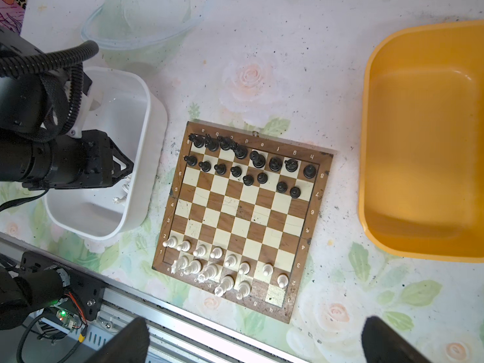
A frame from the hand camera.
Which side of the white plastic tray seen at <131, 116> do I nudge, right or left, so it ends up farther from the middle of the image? right
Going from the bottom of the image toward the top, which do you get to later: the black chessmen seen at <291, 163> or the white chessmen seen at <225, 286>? the black chessmen
